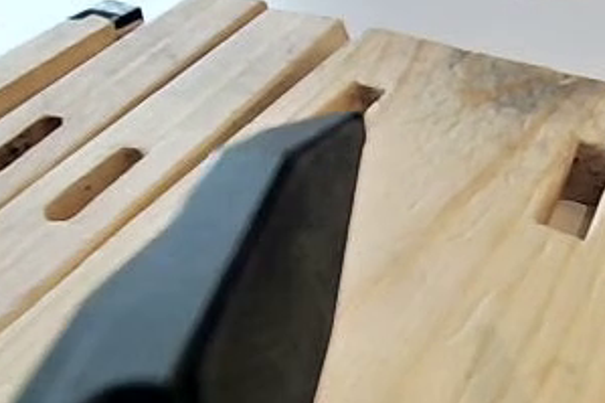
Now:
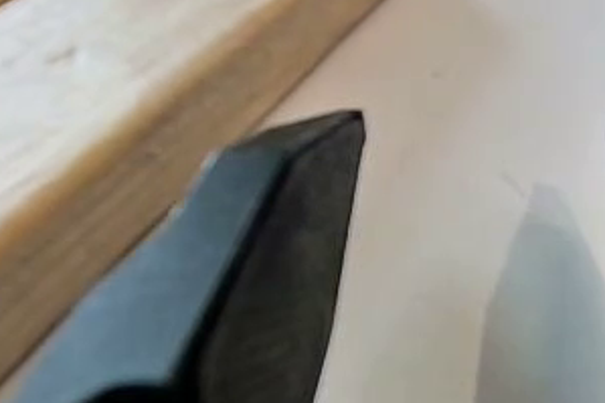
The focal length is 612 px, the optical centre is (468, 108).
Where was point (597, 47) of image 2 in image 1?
out of view
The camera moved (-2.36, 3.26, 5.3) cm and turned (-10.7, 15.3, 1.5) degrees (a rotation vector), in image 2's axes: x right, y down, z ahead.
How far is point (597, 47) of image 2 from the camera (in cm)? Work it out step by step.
Match in image 1: out of view, so can't triangulate
Depth ≈ 13.5 cm
